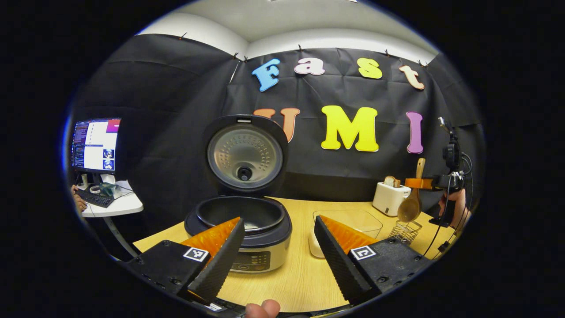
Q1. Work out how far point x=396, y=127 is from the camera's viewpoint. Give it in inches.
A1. Around 22.3 in

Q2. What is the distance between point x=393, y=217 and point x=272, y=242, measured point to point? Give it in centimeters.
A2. Around 59.4 cm

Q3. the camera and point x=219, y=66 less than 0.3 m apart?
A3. No

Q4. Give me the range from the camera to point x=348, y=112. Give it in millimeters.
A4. Around 676 mm

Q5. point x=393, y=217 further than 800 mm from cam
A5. No

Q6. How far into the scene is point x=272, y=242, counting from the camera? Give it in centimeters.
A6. Around 17.6 cm

